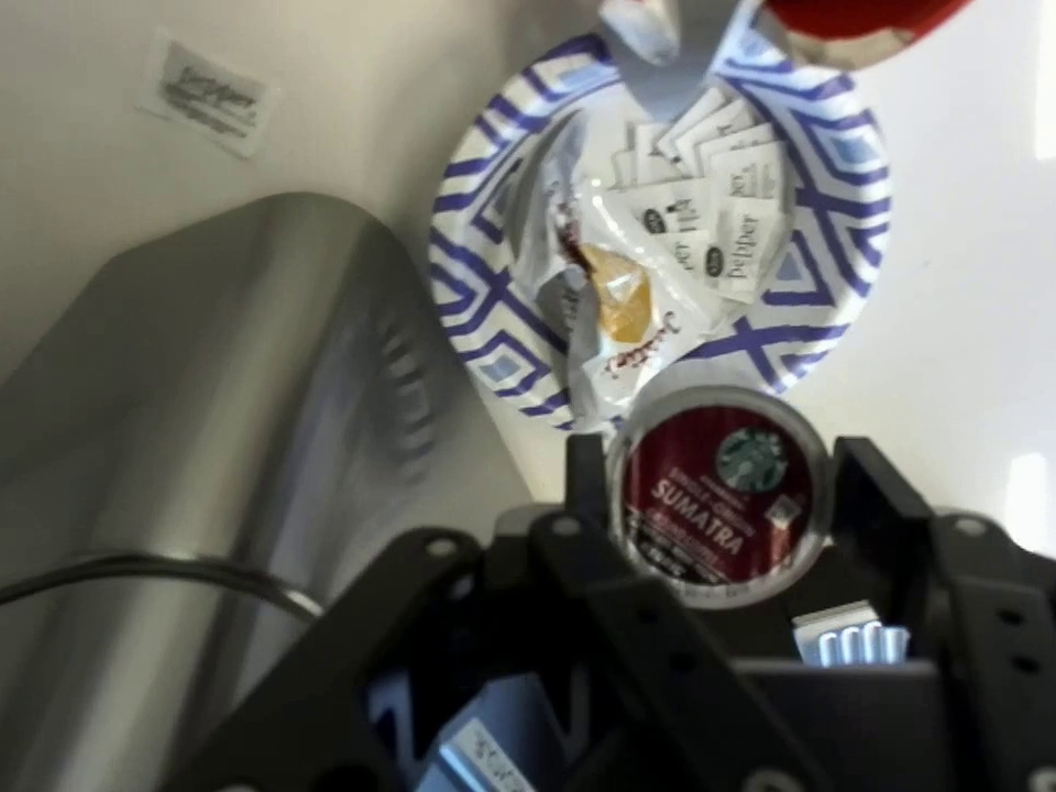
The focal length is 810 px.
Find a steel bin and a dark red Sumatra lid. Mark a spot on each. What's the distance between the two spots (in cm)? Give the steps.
Steel bin: at (155, 439), depth ~ 17.9 cm
Dark red Sumatra lid: at (721, 494), depth ~ 15.7 cm
Gap across the image ~ 12.2 cm
Depth gap = 17.9 - 15.7 = 2.2 cm
Total distance = sqrt(gap across the image**2 + depth gap**2) = sqrt(12.2**2 + 2.2**2) = 12.4 cm
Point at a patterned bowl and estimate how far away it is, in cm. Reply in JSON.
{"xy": [849, 231], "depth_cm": 26.5}
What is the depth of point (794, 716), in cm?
8.8
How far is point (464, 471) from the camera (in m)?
0.316
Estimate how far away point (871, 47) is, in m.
0.159
